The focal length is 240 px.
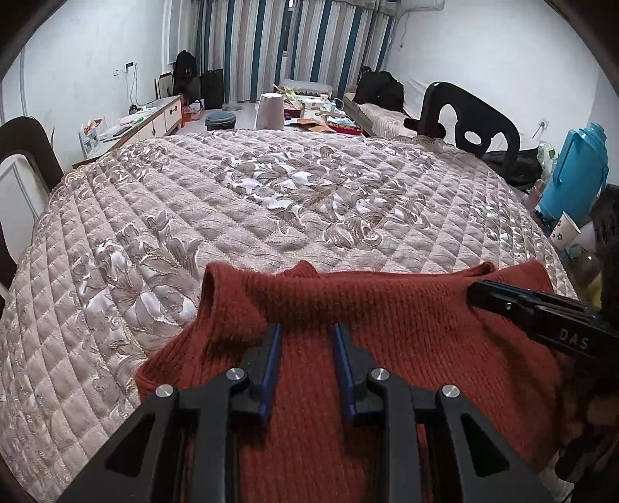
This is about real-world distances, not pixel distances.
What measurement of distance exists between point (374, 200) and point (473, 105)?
49.2 centimetres

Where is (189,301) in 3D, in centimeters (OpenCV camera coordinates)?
(-7.7, 2.4, 14.4)

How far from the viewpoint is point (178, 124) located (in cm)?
207.0

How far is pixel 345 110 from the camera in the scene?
251.7 cm

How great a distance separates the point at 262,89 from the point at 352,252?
159.33 inches

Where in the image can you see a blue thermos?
[577, 170]

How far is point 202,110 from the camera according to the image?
247.2cm

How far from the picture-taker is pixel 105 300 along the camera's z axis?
13.1cm

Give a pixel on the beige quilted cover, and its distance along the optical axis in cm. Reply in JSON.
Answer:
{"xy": [271, 201], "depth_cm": 22.1}

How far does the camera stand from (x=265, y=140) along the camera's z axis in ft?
1.045

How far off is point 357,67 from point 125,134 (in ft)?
11.774

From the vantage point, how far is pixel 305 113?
1381mm

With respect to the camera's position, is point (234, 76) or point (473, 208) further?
point (234, 76)

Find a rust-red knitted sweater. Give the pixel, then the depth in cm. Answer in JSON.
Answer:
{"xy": [406, 321], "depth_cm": 12.2}

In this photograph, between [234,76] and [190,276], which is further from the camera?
[234,76]

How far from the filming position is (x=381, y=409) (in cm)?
6.4

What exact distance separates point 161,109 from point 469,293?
247.7cm

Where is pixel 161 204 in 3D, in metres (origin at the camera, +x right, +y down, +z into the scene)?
(-0.146, -0.063, 0.204)

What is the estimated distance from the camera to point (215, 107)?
2.775 m

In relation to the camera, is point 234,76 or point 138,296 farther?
point 234,76
